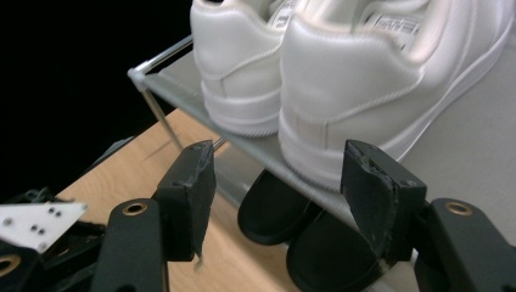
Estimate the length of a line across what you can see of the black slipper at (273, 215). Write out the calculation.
Actual size ≈ 8.4 cm
Opposite edges: (246, 196), (298, 232)
Size in pixels = sqrt((298 - 246)^2 + (232 - 196)^2) = 63 px
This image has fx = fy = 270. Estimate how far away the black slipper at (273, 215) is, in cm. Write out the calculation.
Depth = focal length * actual size / size in pixels = 270 * 8.4 / 63 = 36.0 cm
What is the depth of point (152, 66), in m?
0.335
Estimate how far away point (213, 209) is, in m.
0.403
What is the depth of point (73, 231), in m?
0.311
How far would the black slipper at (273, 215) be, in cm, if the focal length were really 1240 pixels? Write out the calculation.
Depth = focal length * actual size / size in pixels = 1240 * 8.4 / 63 = 165.3 cm
